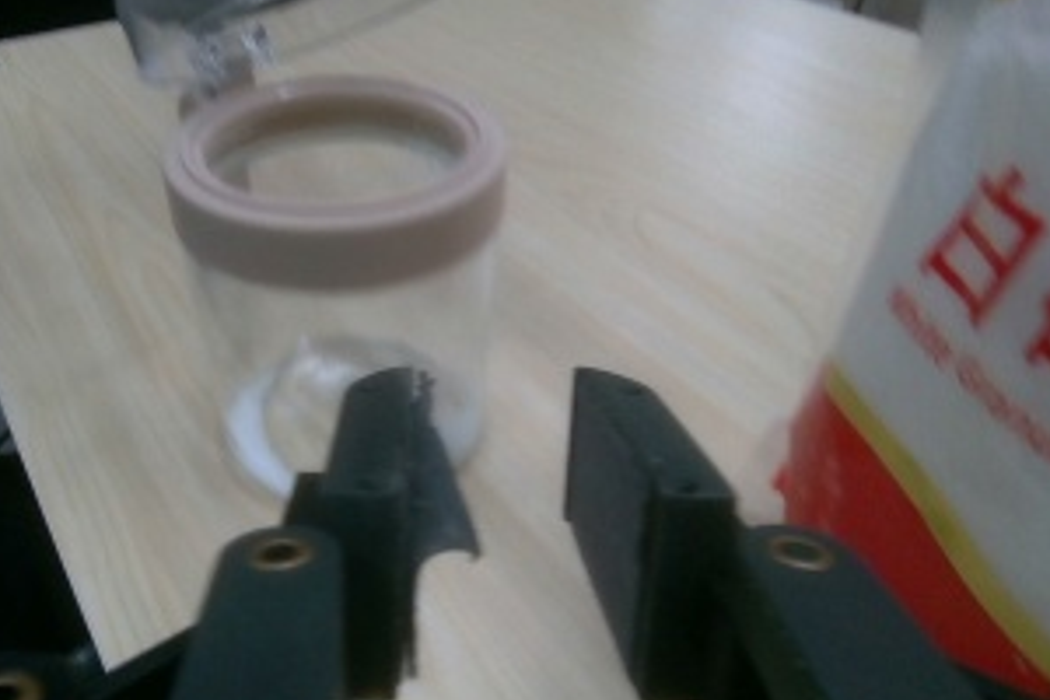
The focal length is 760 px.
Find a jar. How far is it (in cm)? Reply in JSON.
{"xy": [334, 173], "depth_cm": 20.6}
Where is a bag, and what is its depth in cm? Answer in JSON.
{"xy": [978, 463], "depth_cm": 12.3}
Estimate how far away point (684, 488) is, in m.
0.073
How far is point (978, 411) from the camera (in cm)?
12.2
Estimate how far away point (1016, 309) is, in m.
0.114
